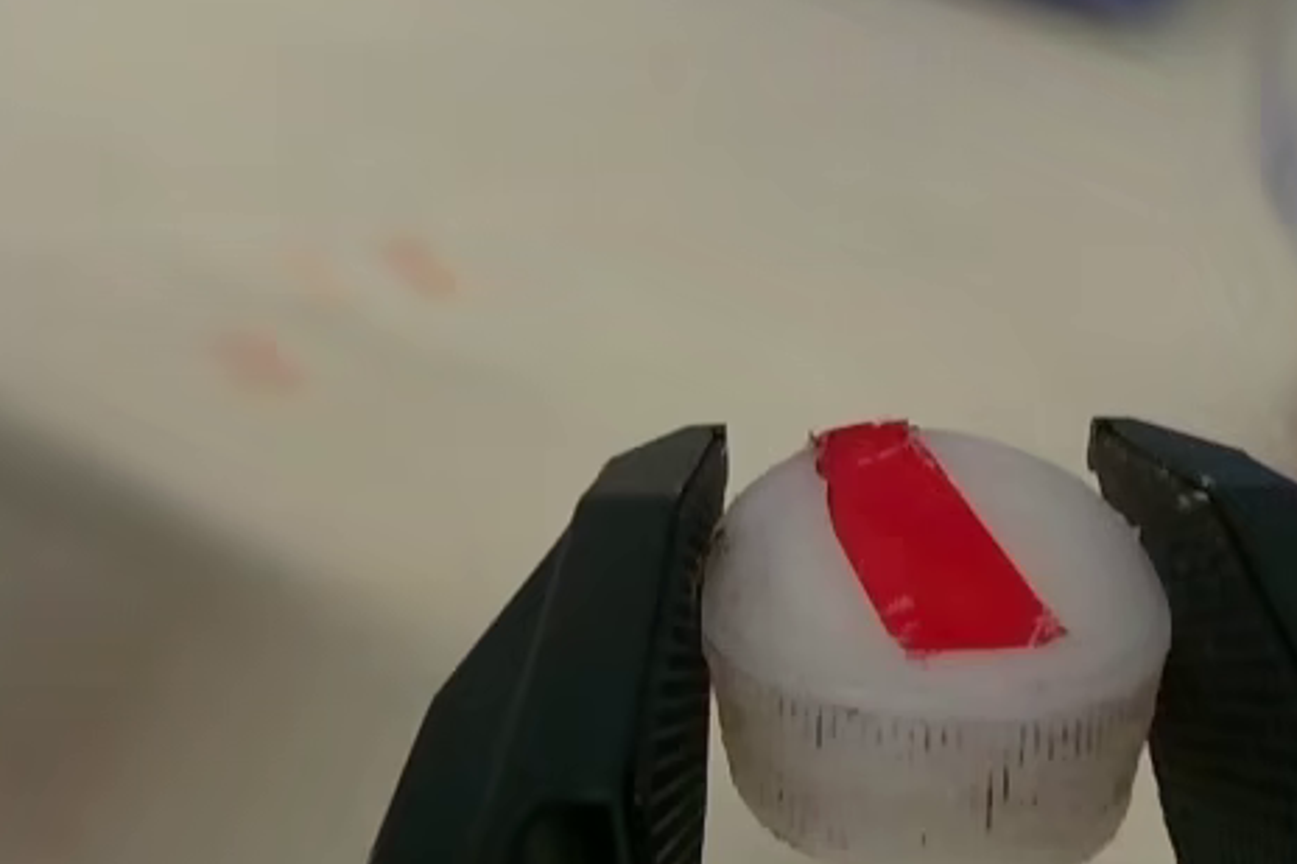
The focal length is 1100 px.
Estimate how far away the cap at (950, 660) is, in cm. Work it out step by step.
Actual size: about 3.2 cm
Endpoints: (705, 602), (1151, 709)
Apparent size = sqrt((1151 - 705)^2 + (709 - 602)^2) = 459 px
Distance from the camera = focal length * actual size / apparent size = 1100 * 3.2 / 459 = 7.7 cm
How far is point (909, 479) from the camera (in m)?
0.085
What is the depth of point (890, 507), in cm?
8.3
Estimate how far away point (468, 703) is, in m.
0.066
